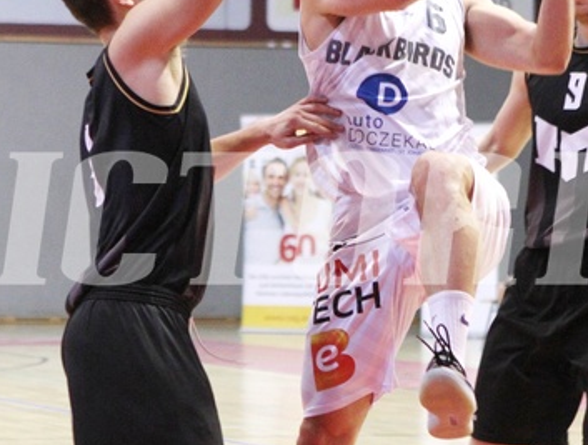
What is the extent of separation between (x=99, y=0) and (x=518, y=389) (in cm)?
163

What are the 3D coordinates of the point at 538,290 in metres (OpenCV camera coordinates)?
(0.66, 0.18, 4.72)

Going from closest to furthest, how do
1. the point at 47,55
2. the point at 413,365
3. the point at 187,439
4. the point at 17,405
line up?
the point at 187,439 < the point at 17,405 < the point at 413,365 < the point at 47,55

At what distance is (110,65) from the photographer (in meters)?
3.64

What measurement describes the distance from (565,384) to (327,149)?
90cm

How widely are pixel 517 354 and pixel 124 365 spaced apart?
4.85ft

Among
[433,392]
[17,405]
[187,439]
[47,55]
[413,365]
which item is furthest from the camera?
[47,55]

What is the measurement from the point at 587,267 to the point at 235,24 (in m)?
16.4

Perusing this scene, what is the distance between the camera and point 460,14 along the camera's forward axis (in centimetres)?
469

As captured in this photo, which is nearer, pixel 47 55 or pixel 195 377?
pixel 195 377

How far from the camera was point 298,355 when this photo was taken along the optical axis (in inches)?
637

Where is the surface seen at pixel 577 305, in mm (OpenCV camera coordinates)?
(749, 220, 4623)

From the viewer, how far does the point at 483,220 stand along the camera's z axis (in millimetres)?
4506

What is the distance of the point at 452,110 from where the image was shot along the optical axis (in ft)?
15.3

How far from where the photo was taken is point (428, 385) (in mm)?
4187

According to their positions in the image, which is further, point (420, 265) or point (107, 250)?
point (420, 265)

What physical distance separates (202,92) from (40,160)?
2093 millimetres

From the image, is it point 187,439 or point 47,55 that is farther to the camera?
point 47,55

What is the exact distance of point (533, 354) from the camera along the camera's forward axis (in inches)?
184

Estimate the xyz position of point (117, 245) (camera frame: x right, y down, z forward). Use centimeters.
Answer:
(-37, 5, 366)

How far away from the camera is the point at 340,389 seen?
4506 millimetres

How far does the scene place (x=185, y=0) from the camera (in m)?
3.57

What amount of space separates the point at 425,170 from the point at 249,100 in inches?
657
